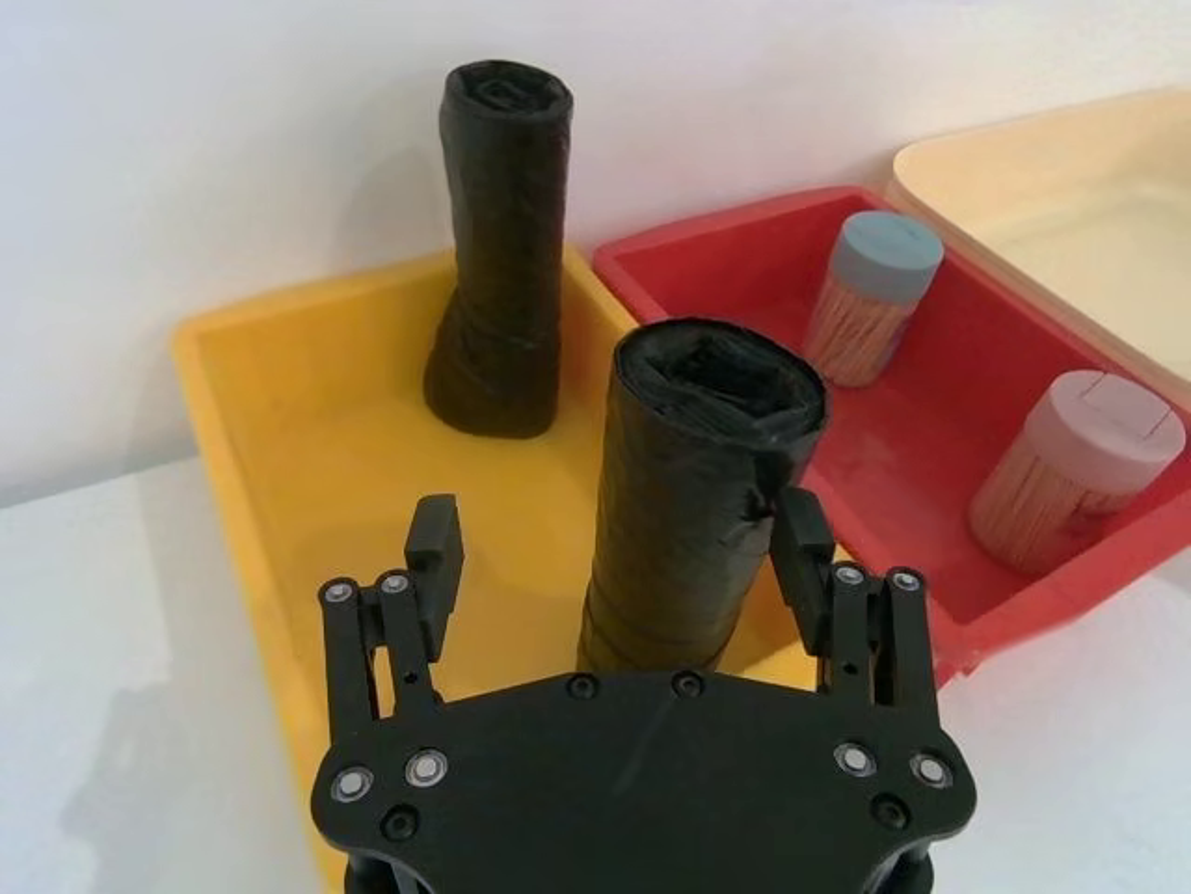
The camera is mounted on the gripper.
- the depth at the garbage bag seen at (490, 382)?
- I'd say 33.8 cm.
- How long does the garbage bag seen at (490, 382) measure from end to end?
- Roughly 16.3 cm.
- Can you estimate how wide the garbage bag seen at (490, 382) actually is?
- 4.3 cm wide.
